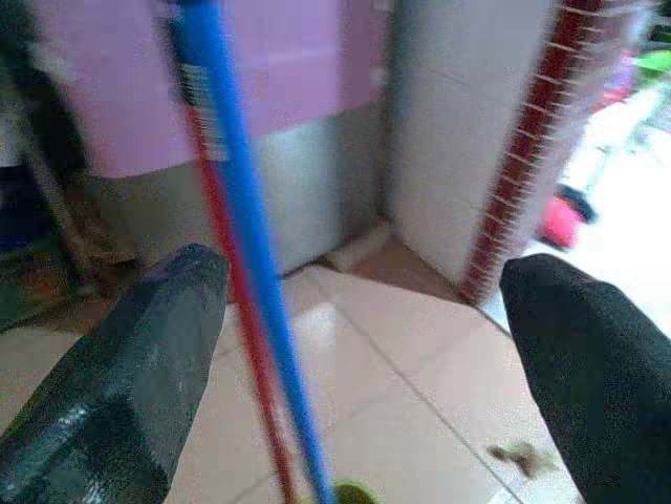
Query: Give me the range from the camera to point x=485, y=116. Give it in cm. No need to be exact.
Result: It's 84 centimeters away.
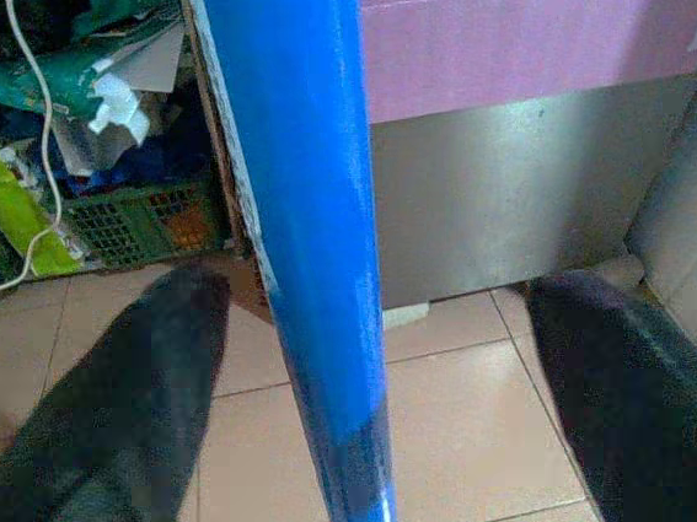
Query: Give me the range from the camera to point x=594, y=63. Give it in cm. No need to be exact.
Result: It's 58 centimeters away.
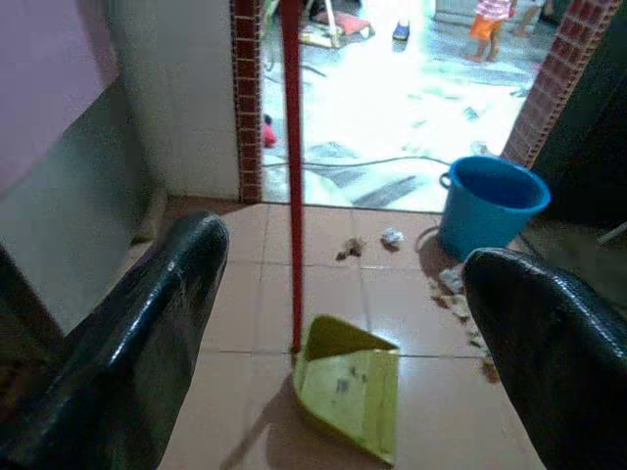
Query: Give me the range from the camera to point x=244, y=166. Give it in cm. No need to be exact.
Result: It's 126 centimeters away.
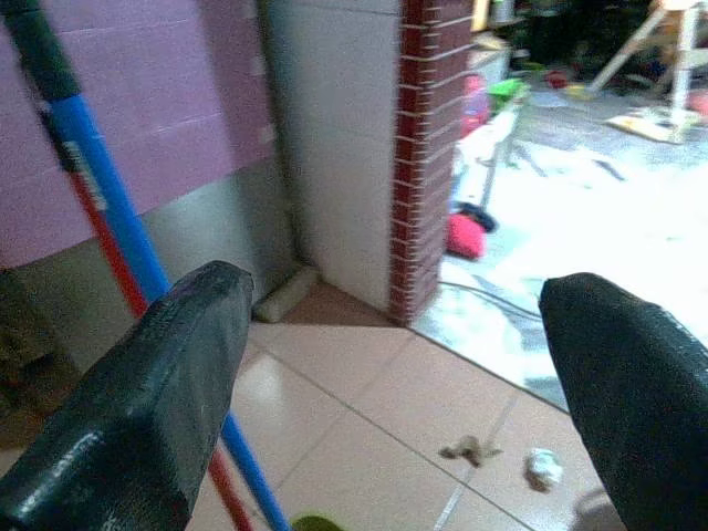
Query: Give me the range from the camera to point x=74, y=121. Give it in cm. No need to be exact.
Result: It's 27 centimeters away.
